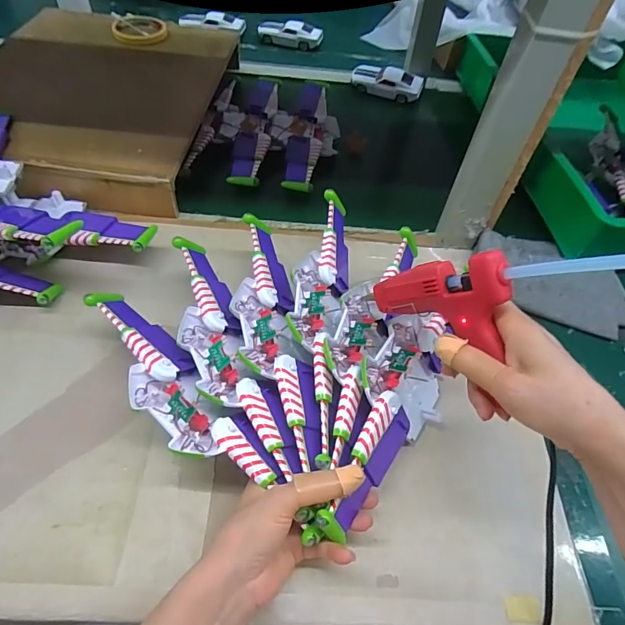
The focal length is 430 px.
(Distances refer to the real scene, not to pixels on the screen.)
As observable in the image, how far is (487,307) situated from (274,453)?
195mm

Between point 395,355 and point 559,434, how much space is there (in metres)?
0.15

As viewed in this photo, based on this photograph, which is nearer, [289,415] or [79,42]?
[289,415]

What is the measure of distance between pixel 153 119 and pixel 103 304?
33.9 cm

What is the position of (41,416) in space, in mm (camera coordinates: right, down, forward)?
(-250, 96, 400)

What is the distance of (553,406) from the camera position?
26.6 cm

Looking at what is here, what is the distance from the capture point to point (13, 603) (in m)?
0.32

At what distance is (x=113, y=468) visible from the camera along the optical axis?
1.236 ft

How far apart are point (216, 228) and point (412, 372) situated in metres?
0.32

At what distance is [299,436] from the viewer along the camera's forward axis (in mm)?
351

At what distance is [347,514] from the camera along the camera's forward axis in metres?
0.35

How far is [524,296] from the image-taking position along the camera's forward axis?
1.711 ft

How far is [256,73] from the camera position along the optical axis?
0.80 m

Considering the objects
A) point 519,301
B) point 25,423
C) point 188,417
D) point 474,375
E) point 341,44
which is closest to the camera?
point 474,375

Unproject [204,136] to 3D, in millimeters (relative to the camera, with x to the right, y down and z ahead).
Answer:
(-164, -267, 656)

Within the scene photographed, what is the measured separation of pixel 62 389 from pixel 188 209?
0.28 m

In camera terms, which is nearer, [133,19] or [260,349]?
[260,349]

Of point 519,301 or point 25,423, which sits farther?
point 519,301

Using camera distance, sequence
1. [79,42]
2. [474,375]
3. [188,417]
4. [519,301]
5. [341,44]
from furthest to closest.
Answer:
[341,44]
[79,42]
[519,301]
[188,417]
[474,375]

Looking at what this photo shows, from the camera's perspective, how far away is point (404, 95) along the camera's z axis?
31.61 inches

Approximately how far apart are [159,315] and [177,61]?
0.43 m

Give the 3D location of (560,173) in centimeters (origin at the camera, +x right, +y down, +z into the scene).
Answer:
(32.5, -18.2, 56.7)

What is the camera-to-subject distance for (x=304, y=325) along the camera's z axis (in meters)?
0.40
